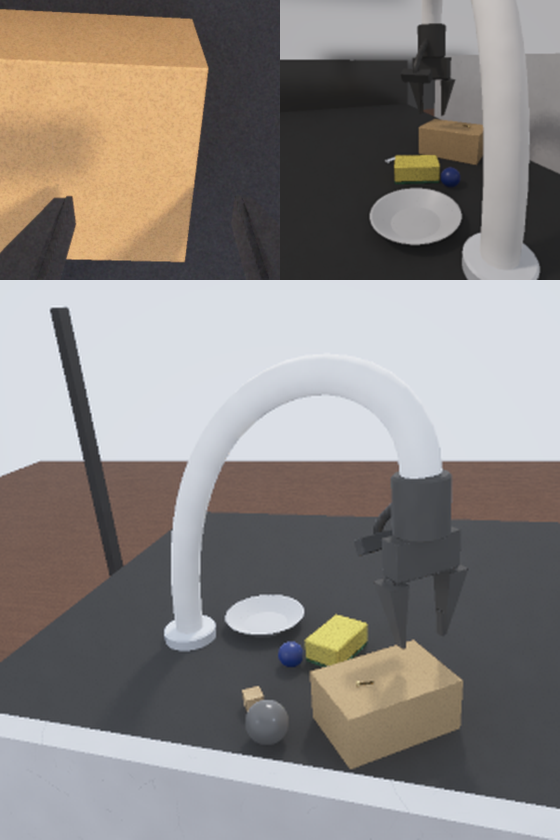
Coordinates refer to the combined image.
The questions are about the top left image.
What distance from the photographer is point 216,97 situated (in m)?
0.217

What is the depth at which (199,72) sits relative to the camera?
0.129 m

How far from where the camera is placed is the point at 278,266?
9.2cm

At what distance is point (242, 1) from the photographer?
186 mm

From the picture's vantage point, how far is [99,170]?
15.6 cm

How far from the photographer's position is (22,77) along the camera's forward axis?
134mm
